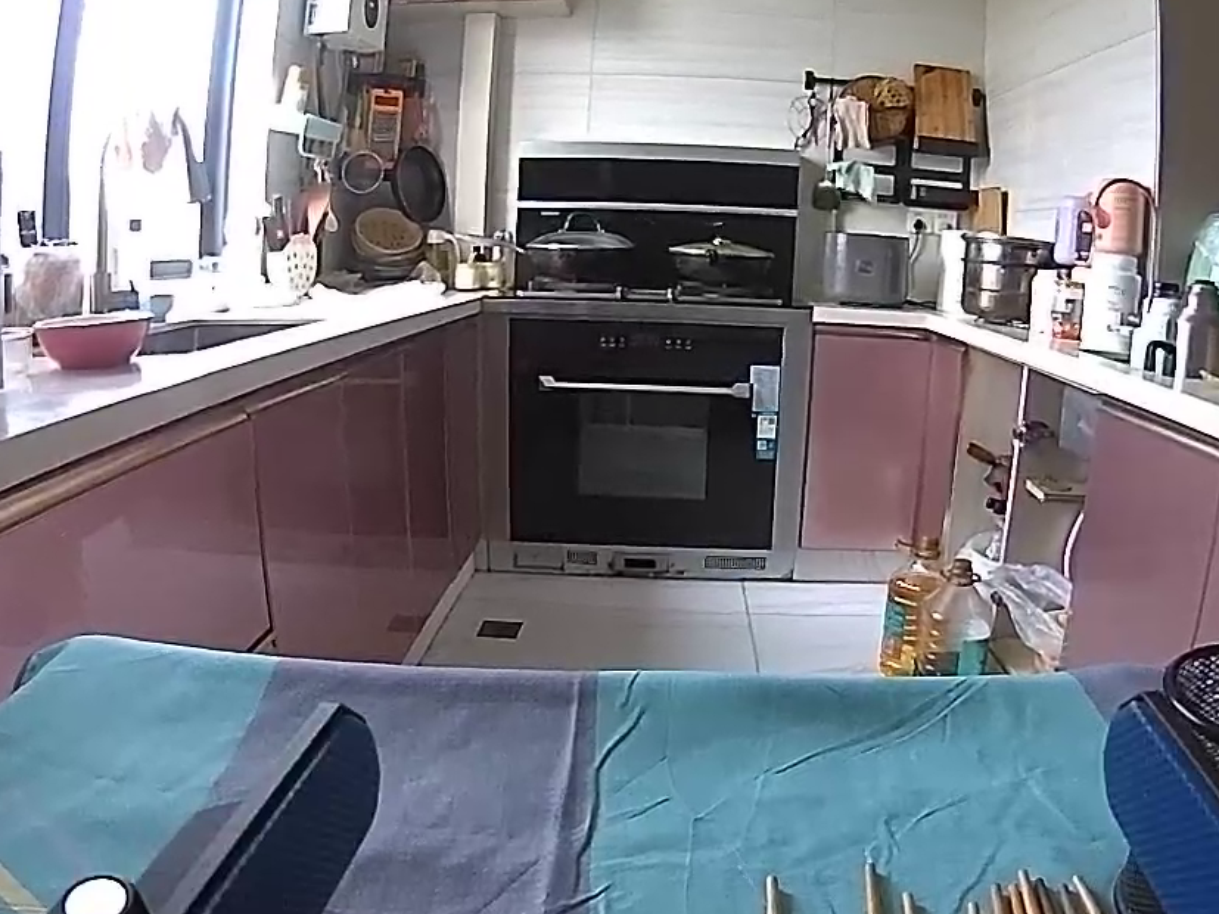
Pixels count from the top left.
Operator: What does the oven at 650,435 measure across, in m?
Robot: 0.809
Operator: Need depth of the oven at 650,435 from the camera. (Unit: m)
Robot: 2.486
